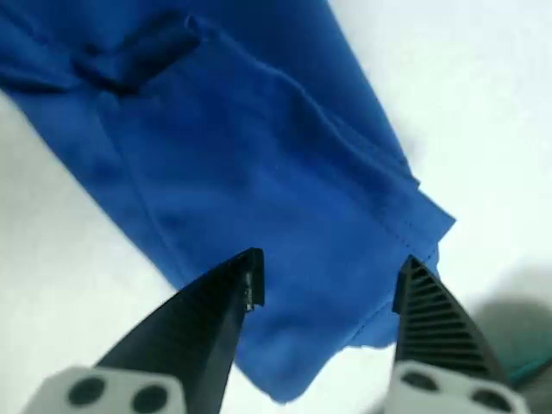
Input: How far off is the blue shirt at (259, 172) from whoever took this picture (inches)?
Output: 6.0 inches
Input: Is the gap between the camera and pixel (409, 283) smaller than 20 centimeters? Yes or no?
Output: Yes
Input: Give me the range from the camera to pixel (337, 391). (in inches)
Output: 7.5 inches
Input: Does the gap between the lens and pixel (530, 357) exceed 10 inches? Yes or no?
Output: No
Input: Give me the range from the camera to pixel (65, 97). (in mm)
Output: 137 millimeters
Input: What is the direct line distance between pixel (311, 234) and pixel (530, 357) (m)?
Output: 0.141 meters
